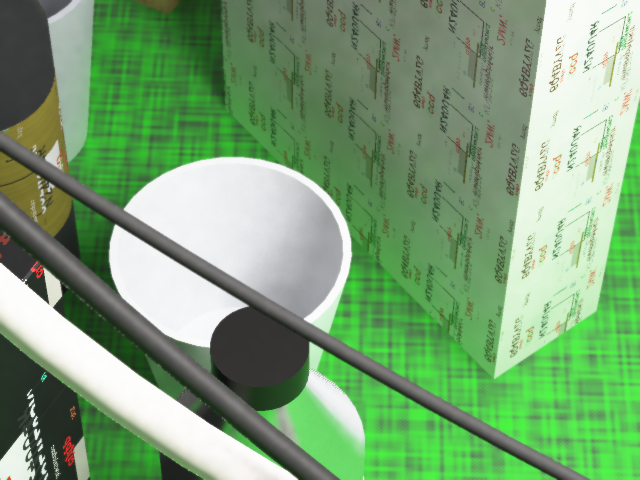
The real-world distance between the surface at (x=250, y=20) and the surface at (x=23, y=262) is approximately 280 mm.
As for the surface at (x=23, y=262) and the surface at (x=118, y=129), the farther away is the surface at (x=118, y=129).
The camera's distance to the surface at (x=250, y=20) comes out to 833 mm.
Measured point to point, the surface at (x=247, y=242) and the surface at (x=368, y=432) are 90 mm apart.
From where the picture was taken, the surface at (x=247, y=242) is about 805 mm away.
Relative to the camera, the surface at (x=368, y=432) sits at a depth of 797 mm.
